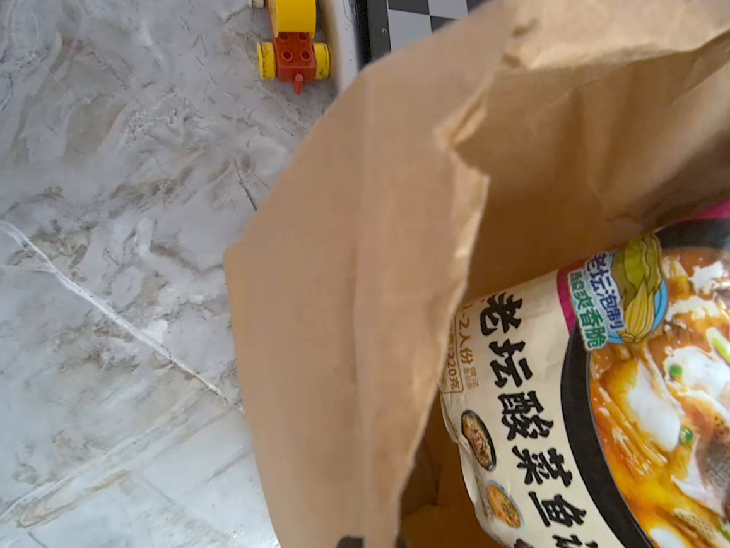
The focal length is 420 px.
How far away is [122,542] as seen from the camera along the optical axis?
0.30m

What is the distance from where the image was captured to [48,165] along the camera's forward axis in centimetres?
34.3

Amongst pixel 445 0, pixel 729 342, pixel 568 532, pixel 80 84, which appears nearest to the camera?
pixel 729 342

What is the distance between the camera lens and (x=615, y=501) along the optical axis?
0.434ft

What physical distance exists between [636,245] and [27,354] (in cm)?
38.7

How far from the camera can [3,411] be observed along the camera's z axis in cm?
30.5

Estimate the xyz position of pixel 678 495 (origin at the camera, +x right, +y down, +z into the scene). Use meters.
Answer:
(0.095, 0.063, 0.120)

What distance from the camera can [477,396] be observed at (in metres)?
0.17

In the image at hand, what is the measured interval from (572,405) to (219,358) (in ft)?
0.92

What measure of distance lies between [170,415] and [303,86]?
29.0 centimetres

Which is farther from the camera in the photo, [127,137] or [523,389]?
[127,137]

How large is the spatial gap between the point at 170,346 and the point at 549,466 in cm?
29.3

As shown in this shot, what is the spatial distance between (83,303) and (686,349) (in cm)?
37.4

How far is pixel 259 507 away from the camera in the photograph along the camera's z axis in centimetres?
33.0

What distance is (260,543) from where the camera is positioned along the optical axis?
1.065 ft

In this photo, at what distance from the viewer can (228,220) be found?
367 mm

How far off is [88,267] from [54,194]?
2.29 inches

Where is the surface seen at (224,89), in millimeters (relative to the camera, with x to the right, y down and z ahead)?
(-121, -147, 387)

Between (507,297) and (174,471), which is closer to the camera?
(507,297)

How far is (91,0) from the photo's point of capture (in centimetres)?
37.5

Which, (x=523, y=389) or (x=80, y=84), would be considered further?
(x=80, y=84)

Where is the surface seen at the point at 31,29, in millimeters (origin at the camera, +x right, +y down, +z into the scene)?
(-261, -177, 359)

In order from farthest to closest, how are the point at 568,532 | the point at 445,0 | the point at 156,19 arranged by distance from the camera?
the point at 445,0 > the point at 156,19 > the point at 568,532
